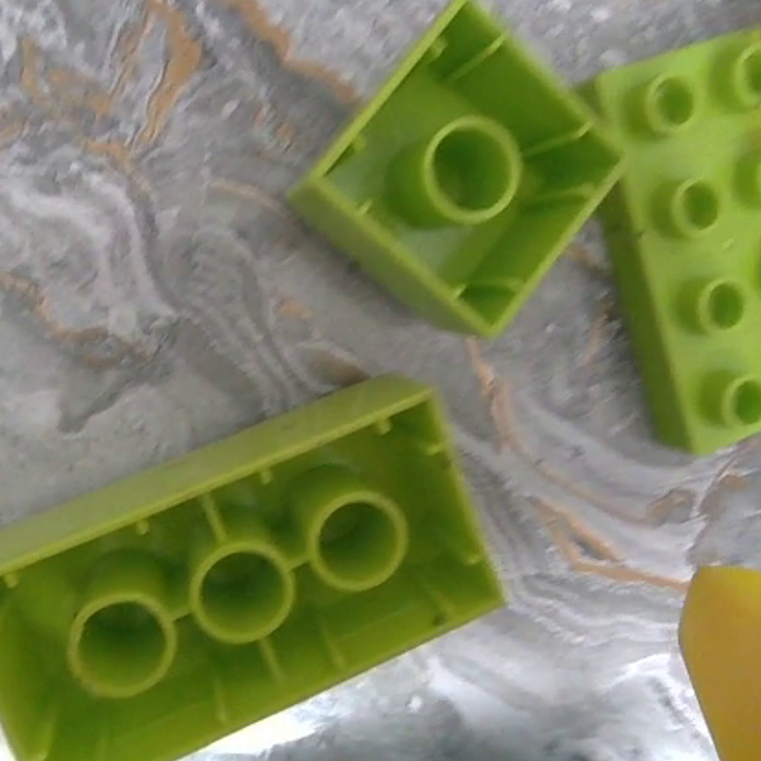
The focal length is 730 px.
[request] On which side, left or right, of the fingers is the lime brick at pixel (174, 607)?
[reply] Left
